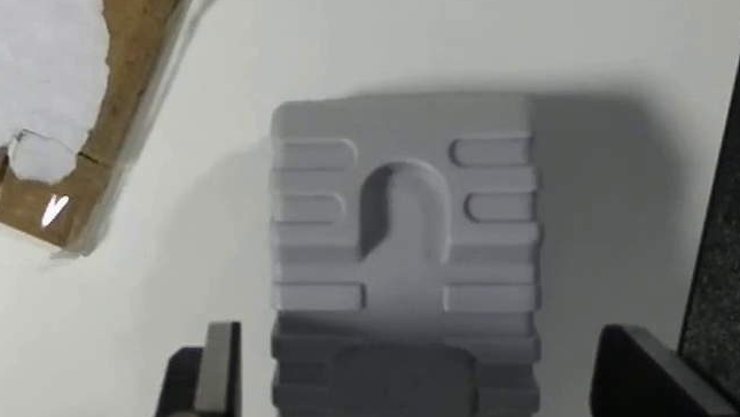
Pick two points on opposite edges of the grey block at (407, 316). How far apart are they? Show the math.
Real size ≈ 5.0 cm
Endpoints: (274, 316), (535, 316)
Size in pixels = 535 − 274 = 261 px
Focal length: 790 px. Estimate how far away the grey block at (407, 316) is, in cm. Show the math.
Depth = focal length × real size ÷ size in pixels = 790 × 5.0 ÷ 261 = 15.1 cm
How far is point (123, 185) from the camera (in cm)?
21.1
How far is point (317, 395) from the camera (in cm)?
15.7
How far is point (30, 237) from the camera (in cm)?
21.6
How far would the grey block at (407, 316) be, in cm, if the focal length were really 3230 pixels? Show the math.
Depth = focal length × real size ÷ size in pixels = 3230 × 5.0 ÷ 261 = 61.9 cm
